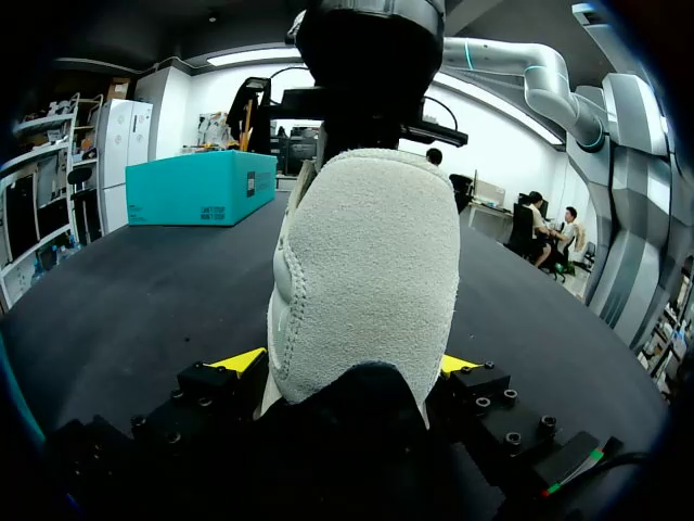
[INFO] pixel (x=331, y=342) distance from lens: 6.4 cm
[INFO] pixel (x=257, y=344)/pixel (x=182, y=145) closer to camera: pixel (x=257, y=344)
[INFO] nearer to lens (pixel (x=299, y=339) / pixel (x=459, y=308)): pixel (x=299, y=339)
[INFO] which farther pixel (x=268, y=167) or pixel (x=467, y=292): pixel (x=268, y=167)
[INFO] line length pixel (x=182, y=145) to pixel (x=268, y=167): 341.3 cm
